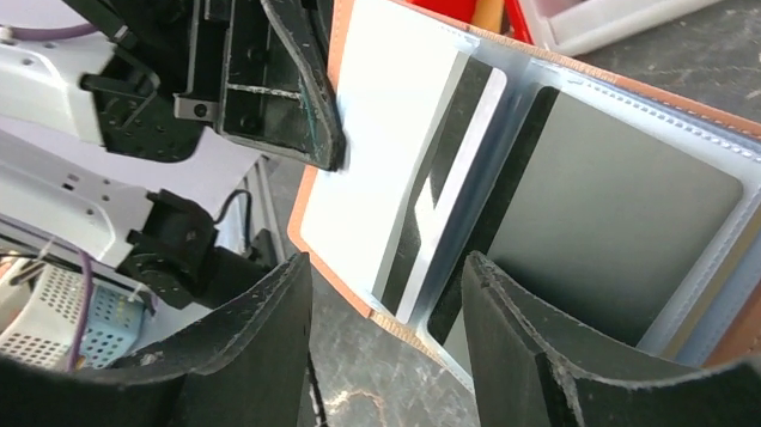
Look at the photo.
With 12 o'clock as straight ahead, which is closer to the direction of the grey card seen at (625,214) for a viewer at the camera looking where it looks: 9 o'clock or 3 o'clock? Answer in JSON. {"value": "3 o'clock"}
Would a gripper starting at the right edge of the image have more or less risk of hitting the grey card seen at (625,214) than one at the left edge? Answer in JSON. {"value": "more"}
